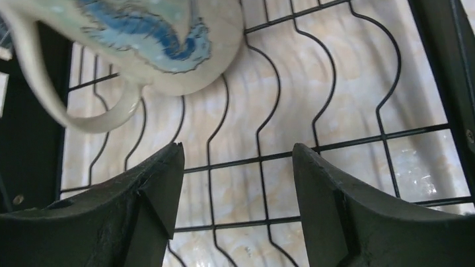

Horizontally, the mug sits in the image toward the left.
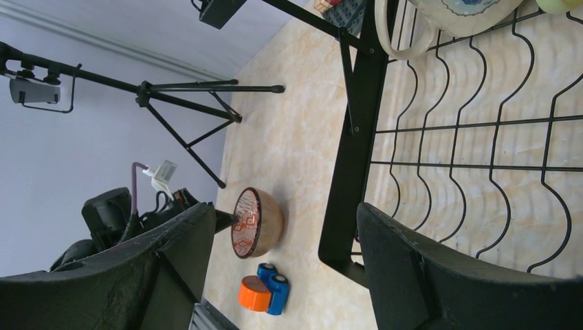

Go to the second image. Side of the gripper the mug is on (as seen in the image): right
